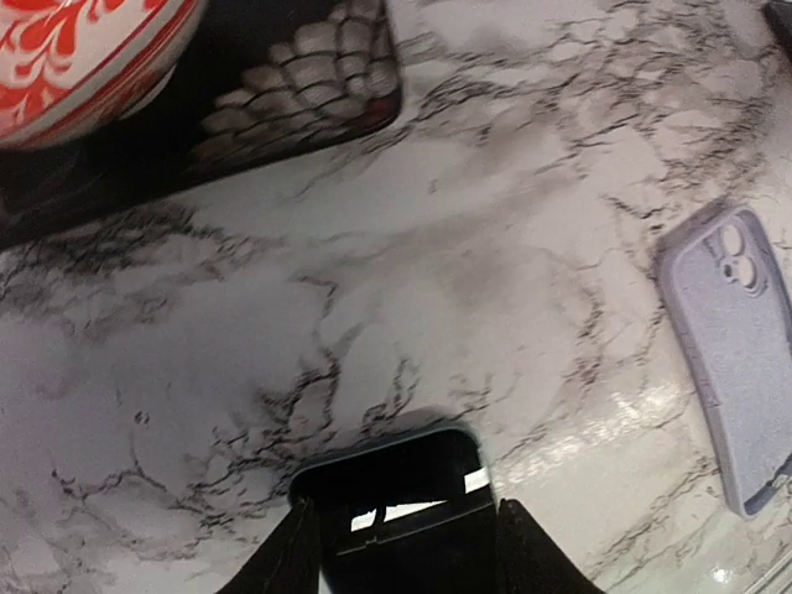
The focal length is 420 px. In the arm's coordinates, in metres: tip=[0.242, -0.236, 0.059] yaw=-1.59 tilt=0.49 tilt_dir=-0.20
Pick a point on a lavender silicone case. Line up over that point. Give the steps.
Lavender silicone case: pixel (730, 316)
Going straight down, the gripper lands at: (396, 468)
Error right in the picture ~ 0.161 m
Error up in the picture ~ 0.049 m
Picture right, in the arm's axes = (cos(yaw), sin(yaw)) = (cos(-1.59), sin(-1.59)) = (-0.019, -1.000)
Picture up, in the arm's axes = (-sin(yaw), cos(yaw)) = (1.000, -0.019)
Move = error right * picture right + error up * picture up = 0.161 * (-0.019, -1.000) + 0.049 * (1.000, -0.019) = (0.046, -0.162) m
Target = tip + move = (0.242, -0.236) + (0.046, -0.162) = (0.288, -0.398) m
Distance to move = sqrt(0.046**2 + (-0.162)**2) = 0.168 m
Lined up already (within 0.02 m)? 0.168 >= 0.02, so no
